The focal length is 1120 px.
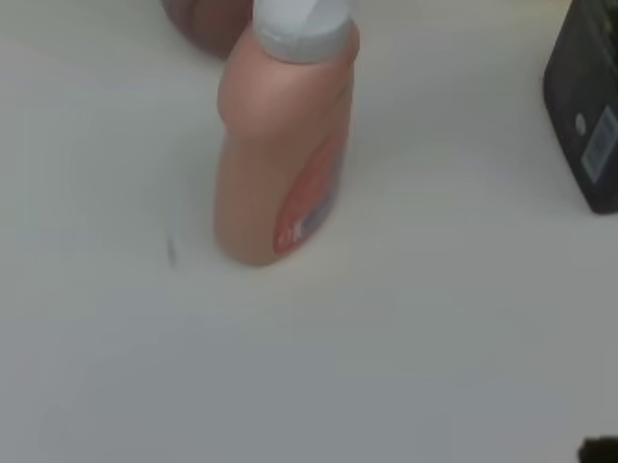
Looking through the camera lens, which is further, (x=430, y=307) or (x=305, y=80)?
(x=430, y=307)

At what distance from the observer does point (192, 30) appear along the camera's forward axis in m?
0.385

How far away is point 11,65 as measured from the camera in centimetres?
38.4

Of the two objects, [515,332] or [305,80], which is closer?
[305,80]

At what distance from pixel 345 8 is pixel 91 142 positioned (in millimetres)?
116

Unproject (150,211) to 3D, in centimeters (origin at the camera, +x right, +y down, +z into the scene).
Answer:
(-5.1, -0.6, 35.9)

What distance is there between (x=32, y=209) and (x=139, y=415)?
0.260 ft

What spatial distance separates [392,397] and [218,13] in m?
0.139

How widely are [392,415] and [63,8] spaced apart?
0.619 ft

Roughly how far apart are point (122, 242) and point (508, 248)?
12.3 centimetres

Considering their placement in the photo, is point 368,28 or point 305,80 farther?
point 368,28

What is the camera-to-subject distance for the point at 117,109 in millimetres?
379

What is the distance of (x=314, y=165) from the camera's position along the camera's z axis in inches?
12.82

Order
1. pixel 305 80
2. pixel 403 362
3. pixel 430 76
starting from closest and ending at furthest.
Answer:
pixel 305 80 → pixel 403 362 → pixel 430 76

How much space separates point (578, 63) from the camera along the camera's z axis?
364mm

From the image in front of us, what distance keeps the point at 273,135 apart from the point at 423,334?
0.278ft

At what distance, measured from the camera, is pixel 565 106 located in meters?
0.378

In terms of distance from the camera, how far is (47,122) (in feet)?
1.225

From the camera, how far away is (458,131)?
38.9cm

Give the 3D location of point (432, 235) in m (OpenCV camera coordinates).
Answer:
(0.039, 0.001, 0.366)

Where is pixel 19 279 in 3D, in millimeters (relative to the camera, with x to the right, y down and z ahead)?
(-89, 15, 342)

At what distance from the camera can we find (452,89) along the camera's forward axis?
15.69 inches

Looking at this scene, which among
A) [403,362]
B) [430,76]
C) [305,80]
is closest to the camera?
[305,80]
